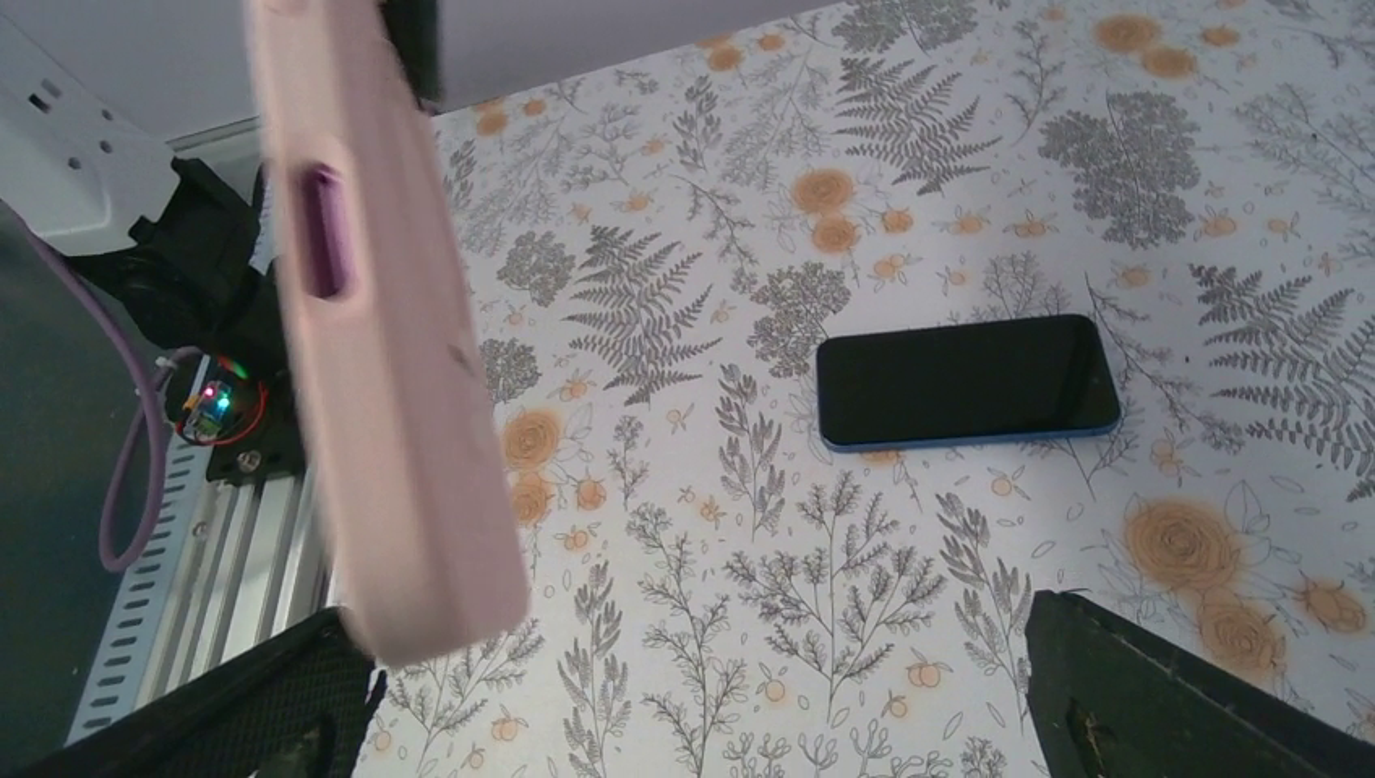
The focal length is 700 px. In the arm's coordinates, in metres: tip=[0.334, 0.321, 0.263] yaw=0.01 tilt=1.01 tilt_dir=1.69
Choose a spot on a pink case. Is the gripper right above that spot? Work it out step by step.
Pink case: at (417, 525)
Spot straight below the gripper: (811, 772)
Offset right in the image ≈ -0.026 m
Offset up in the image ≈ 0.007 m
Image right, in the arm's axes = (cos(yaw), sin(yaw)) = (cos(0.01), sin(0.01)) = (1.000, 0.010)
Image up, in the arm's axes = (-sin(yaw), cos(yaw)) = (-0.010, 1.000)
Move = offset right × image right + offset up × image up = -0.026 × (1.000, 0.010) + 0.007 × (-0.010, 1.000) = (-0.026, 0.007) m
Target = tip + move = (0.334, 0.321) + (-0.026, 0.007) = (0.308, 0.328) m
Length of the move = √((-0.026)² + 0.007²) = 0.027 m
Lined up (within 0.02 m)? 0.027 ≥ 0.02, so no
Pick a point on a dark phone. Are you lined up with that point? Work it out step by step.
Dark phone: at (994, 381)
Spot straight below the gripper: (811, 772)
Offset right in the image ≈ 0.111 m
Offset up in the image ≈ 0.180 m
Image right, in the arm's axes = (cos(yaw), sin(yaw)) = (cos(0.01), sin(0.01)) = (1.000, 0.010)
Image up, in the arm's axes = (-sin(yaw), cos(yaw)) = (-0.010, 1.000)
Move = offset right × image right + offset up × image up = 0.111 × (1.000, 0.010) + 0.180 × (-0.010, 1.000) = (0.109, 0.181) m
Target = tip + move = (0.334, 0.321) + (0.109, 0.181) = (0.443, 0.502) m
Length of the move = √(0.109² + 0.181²) = 0.211 m
Lined up (within 0.02 m)? 0.211 ≥ 0.02, so no
